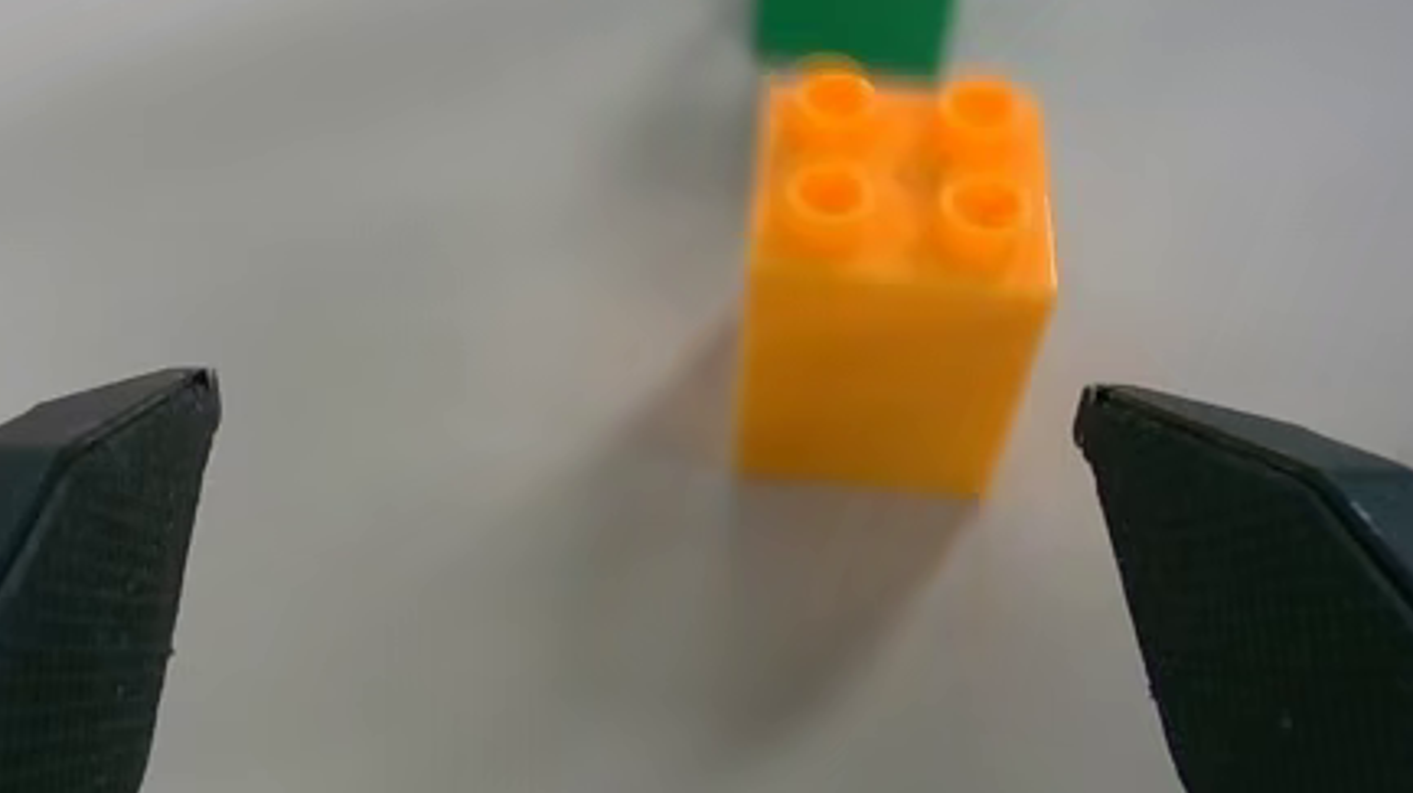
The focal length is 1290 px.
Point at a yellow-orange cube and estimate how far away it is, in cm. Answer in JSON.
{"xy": [899, 301], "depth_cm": 13.7}
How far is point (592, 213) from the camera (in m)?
0.195
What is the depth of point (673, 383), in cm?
17.2
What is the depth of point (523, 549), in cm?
15.6
